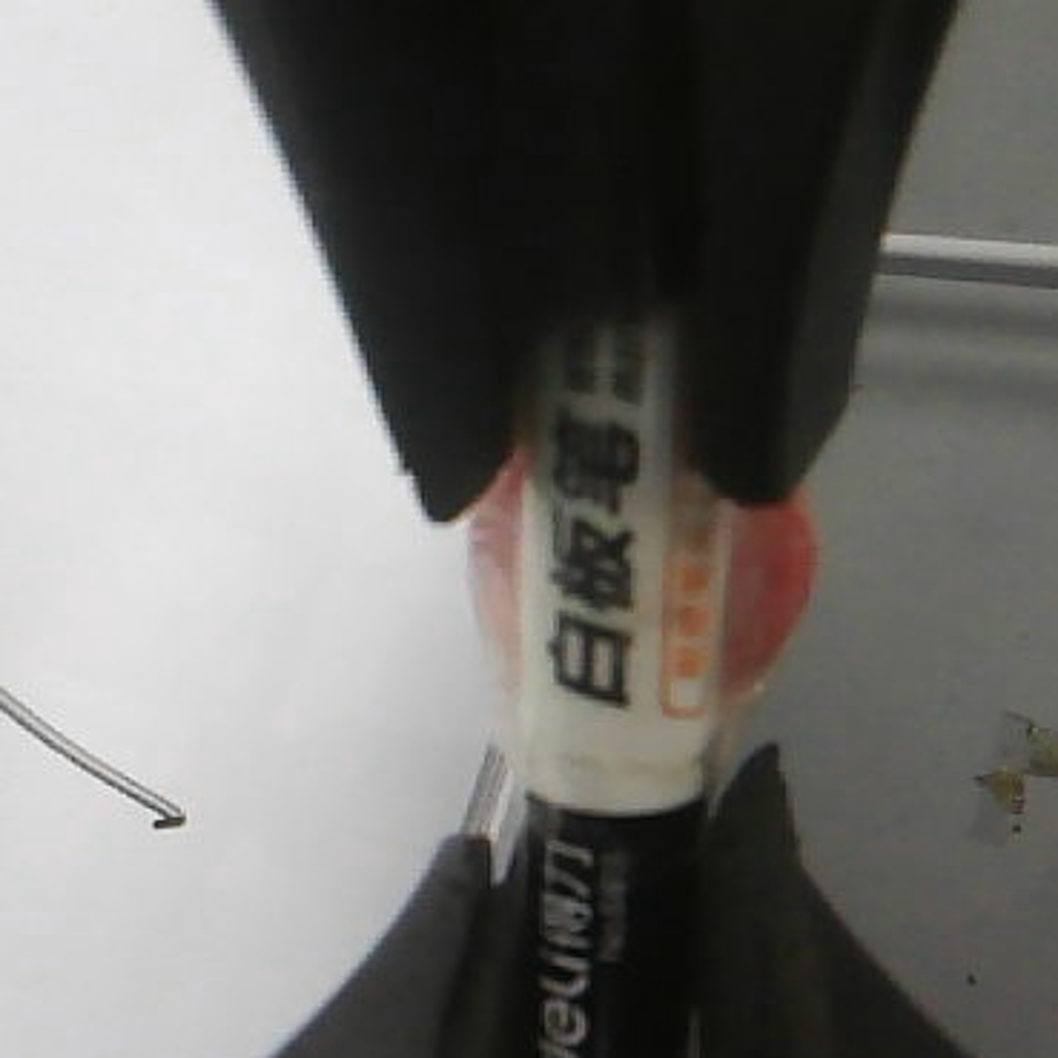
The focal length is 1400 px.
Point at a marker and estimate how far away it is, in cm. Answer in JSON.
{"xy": [626, 531], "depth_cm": 9.2}
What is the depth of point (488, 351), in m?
0.09
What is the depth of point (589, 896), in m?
0.11
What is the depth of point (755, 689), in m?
0.12
